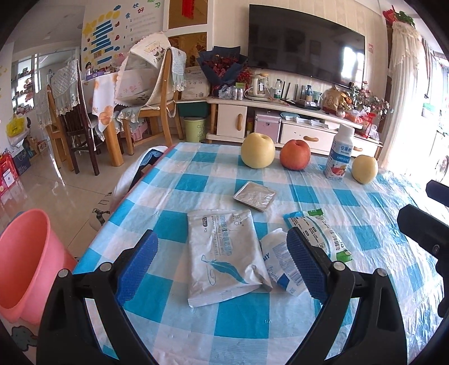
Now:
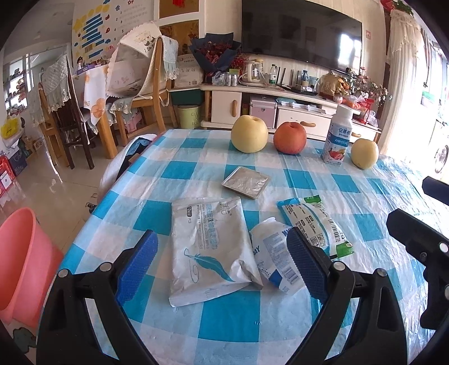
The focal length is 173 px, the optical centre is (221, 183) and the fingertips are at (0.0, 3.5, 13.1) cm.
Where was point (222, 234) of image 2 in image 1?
[235, 243]
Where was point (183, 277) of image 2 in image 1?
[201, 280]
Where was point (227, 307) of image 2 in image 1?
[240, 307]
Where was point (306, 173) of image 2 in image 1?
[309, 188]
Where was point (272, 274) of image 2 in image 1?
[280, 277]
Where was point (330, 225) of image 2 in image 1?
[331, 235]
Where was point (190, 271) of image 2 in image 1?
[208, 274]
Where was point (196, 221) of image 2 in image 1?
[211, 230]
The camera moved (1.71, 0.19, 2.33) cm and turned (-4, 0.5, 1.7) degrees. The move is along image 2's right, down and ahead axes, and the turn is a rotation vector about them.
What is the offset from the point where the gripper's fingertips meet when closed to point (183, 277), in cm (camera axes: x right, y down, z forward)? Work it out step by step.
Match in image 1: (201, 280)
Lens distortion: too large to triangulate
Depth by eye ≈ 14.8 cm
Right of the camera ≈ -3.7 cm
Down from the camera ≈ 9.2 cm
From the fingertips = (right, down, depth) - fingertips = (-3.7, 9.2, 14.8) - (0.0, 3.5, 13.1) = (-3.7, 5.7, 1.7) cm
Between the fingers? no
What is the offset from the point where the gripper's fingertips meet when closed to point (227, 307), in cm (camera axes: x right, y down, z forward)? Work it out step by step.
Match in image 1: (240, 307)
Lens distortion: too large to triangulate
Depth by eye ≈ 13.7 cm
Right of the camera ≈ 0.6 cm
Down from the camera ≈ 12.1 cm
From the fingertips = (right, down, depth) - fingertips = (0.6, 12.1, 13.7) - (0.0, 3.5, 13.1) = (0.6, 8.6, 0.6) cm
Between the fingers? no
